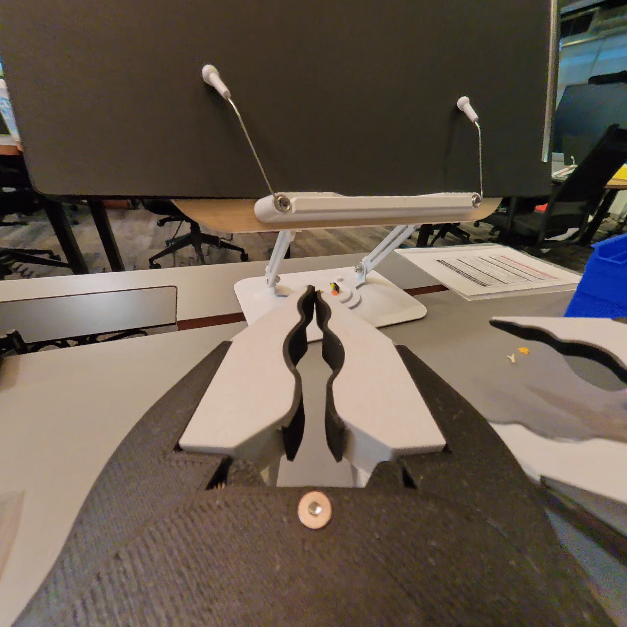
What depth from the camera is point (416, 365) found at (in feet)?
0.285

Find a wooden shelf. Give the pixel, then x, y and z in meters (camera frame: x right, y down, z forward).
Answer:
[230,220], at (-0.060, -0.067, 0.205)

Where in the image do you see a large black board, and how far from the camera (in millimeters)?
[275, 75], 199 millimeters

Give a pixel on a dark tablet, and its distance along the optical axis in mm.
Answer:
(80, 310), 322 mm

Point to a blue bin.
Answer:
(621, 278)

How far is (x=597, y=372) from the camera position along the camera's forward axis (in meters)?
0.272

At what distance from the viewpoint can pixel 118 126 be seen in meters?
0.170

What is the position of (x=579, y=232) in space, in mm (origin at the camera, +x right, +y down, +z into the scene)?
(1843, -558, 1907)

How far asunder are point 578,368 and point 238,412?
35.7cm

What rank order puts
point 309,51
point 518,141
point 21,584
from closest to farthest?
point 21,584, point 309,51, point 518,141

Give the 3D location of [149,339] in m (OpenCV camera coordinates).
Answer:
(-0.165, 0.026, 0.285)

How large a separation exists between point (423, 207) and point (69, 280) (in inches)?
17.48

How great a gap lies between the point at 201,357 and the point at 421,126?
0.947ft

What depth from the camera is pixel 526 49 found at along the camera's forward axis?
28.2 cm

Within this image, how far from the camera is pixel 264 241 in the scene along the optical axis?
2.675 meters

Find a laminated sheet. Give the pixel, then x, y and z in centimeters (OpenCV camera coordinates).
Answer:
(491, 270), at (32.2, -7.6, 50.0)

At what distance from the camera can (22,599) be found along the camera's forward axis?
12.4 cm

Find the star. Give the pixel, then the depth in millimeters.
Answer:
[524,350], 298 millimeters

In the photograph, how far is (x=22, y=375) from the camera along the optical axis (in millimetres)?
235

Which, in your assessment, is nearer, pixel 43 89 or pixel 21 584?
pixel 21 584

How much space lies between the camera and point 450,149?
0.864 feet

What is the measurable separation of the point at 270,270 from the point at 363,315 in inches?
4.95

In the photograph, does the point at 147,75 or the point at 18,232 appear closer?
the point at 147,75
